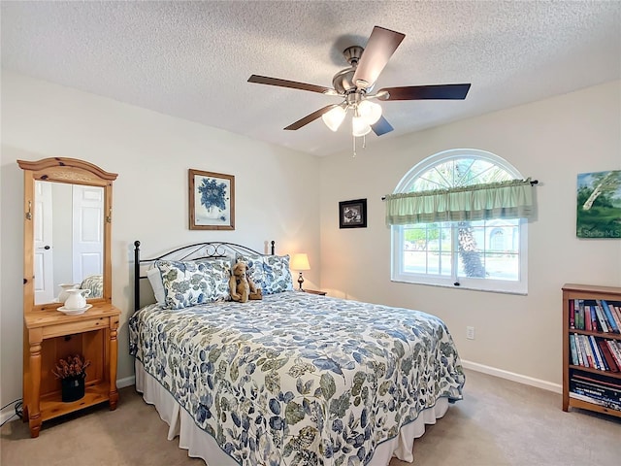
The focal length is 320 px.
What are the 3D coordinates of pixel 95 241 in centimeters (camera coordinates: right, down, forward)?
(-176, 7, 259)

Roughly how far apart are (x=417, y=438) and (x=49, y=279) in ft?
9.36

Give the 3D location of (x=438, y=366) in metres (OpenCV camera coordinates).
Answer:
(0.90, 0.95, 2.25)

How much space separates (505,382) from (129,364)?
11.3 feet

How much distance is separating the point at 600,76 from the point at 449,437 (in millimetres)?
2849

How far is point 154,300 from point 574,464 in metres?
3.34

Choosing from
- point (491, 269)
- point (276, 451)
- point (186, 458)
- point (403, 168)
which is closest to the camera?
point (276, 451)

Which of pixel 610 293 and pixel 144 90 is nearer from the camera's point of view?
pixel 610 293

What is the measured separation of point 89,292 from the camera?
2.57 meters

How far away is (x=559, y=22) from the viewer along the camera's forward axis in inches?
70.1

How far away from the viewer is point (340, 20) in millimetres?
1762

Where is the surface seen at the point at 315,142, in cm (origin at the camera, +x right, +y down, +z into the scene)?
(7, -115, 402)

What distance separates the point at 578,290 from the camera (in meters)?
2.38

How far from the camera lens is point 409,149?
3699mm

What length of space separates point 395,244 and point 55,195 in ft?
11.0

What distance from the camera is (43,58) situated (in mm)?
2164

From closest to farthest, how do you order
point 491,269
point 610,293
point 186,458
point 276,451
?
point 276,451 → point 186,458 → point 610,293 → point 491,269

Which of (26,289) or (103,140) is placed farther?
(103,140)

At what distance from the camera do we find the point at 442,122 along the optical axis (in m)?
3.36

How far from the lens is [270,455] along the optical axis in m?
1.38

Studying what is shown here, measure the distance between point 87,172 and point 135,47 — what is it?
42.7 inches

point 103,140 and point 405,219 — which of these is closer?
point 103,140

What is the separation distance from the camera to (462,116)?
3211 mm
